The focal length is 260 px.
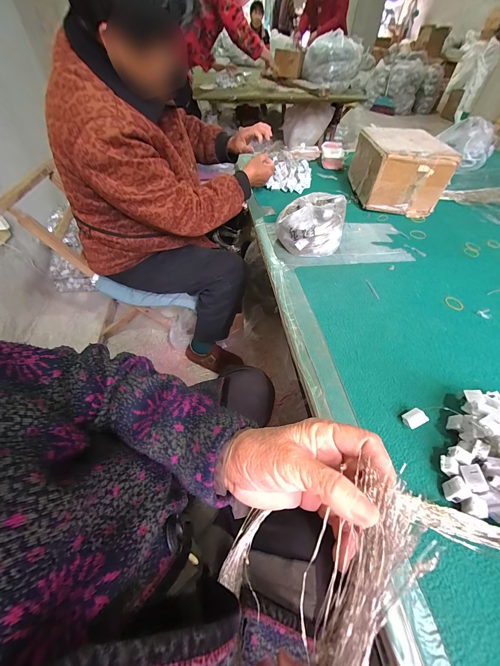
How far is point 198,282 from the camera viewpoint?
2.674 feet

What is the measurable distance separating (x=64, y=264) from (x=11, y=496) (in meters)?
1.395

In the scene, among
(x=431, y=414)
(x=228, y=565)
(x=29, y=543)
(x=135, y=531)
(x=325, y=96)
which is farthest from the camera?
(x=325, y=96)

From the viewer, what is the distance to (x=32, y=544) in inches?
5.22

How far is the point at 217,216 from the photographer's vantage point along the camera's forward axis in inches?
27.57

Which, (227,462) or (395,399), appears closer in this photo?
(227,462)

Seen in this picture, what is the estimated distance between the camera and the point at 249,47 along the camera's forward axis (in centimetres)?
160.8

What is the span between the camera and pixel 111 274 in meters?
0.806

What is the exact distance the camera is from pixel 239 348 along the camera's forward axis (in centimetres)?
116.9

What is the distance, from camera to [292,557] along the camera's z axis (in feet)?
1.130

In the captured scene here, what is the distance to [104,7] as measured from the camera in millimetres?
454

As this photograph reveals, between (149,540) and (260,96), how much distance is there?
98.82 inches

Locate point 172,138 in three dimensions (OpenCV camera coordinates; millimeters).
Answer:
(-193, -482, 651)

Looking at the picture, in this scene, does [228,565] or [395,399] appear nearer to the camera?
[228,565]

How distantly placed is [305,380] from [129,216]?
597 millimetres

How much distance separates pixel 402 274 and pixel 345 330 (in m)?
0.236

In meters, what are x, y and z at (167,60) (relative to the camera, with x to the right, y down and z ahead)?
(-0.177, -0.586, 0.563)

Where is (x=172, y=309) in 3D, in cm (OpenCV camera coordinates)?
(-36.1, -10.9, 121.7)

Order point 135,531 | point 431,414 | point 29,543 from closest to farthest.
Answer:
point 29,543 < point 135,531 < point 431,414

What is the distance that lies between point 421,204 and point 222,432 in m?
0.862

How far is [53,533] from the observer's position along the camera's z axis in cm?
14.2

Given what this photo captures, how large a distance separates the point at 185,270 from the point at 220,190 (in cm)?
24.3

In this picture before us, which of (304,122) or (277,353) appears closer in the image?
(277,353)
